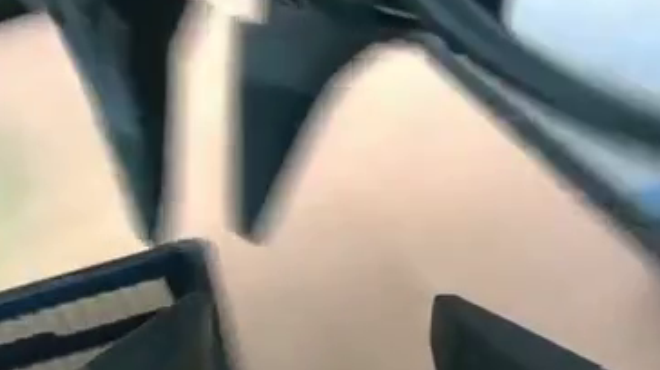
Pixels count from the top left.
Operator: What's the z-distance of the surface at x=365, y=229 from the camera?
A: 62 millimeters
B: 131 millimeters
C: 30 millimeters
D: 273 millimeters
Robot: D
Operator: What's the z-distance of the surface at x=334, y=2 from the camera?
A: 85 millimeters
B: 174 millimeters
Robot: B
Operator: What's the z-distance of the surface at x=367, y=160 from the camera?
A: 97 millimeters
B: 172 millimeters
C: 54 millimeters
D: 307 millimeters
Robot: D
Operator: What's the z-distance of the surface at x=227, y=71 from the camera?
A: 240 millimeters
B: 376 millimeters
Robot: B
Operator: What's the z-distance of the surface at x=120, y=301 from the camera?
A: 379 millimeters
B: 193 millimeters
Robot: B
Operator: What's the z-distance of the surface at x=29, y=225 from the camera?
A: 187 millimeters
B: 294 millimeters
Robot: B
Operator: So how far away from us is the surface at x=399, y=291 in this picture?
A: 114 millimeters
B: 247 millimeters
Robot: B
